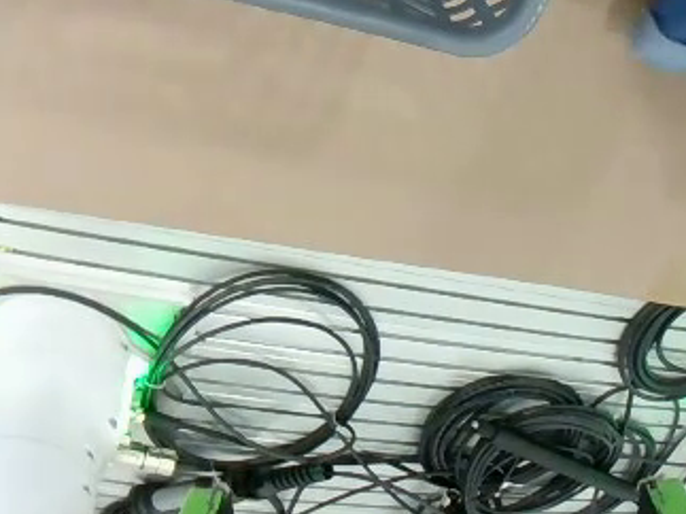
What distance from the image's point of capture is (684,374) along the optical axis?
2.556 feet

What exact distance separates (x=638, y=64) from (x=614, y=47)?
1.9cm

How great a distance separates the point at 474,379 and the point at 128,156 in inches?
18.20

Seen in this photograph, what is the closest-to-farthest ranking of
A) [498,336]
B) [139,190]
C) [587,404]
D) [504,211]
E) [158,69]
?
[158,69] < [139,190] < [504,211] < [498,336] < [587,404]

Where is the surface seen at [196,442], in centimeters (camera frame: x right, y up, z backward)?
(-14.8, -18.4, -74.5)

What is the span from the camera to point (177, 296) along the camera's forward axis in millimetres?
644

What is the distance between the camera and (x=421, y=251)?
465mm

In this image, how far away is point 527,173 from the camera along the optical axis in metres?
0.44

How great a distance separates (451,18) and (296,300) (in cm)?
43.6

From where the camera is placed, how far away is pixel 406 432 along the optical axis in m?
0.80

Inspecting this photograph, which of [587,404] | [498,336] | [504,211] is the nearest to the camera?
[504,211]

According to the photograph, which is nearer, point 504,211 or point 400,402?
point 504,211

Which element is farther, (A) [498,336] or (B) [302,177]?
(A) [498,336]

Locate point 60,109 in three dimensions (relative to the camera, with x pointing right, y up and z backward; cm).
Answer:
(-15.1, 7.7, -38.6)

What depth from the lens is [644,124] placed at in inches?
16.63

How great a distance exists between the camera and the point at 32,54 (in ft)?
1.20

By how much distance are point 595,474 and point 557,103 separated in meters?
0.52

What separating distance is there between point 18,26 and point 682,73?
362 mm

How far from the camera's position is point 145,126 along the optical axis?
15.66 inches

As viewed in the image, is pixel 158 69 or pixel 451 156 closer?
pixel 158 69

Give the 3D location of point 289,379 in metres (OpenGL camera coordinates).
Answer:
(-0.051, -0.115, -0.723)

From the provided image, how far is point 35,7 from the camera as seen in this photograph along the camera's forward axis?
350 mm

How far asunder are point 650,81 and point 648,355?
1.416 ft
